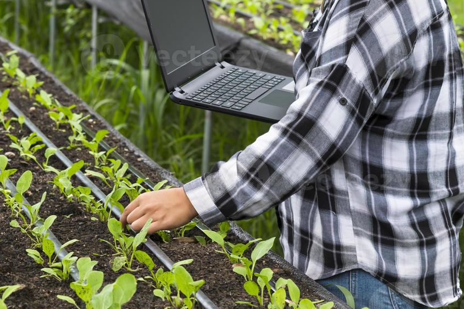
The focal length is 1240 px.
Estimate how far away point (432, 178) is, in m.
1.89
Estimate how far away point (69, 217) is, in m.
2.14
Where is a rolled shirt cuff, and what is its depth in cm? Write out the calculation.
Pixel: (203, 201)
Edges: (189, 181), (217, 223)
Apparent size = sqrt((217 - 189)^2 + (223 - 181)^2) = 50 px
Real size ≈ 7.6 cm
Distance = focal length * real size / apparent size = 1240 * 7.6 / 50 = 188.5 cm
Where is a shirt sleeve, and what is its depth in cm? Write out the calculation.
Pixel: (314, 114)
Edges: (211, 224), (407, 1)
Apparent size = sqrt((407 - 211)^2 + (224 - 1)^2) = 297 px
Real size ≈ 42.6 cm
Distance = focal length * real size / apparent size = 1240 * 42.6 / 297 = 177.9 cm
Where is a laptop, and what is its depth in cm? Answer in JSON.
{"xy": [204, 53], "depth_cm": 234.7}
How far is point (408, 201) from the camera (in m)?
1.90
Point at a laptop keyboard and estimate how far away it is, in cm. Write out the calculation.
Pixel: (235, 88)
Edges: (183, 96), (283, 78)
Apparent size = sqrt((283 - 183)^2 + (96 - 78)^2) = 102 px
Real size ≈ 18.5 cm
Distance = focal length * real size / apparent size = 1240 * 18.5 / 102 = 224.9 cm
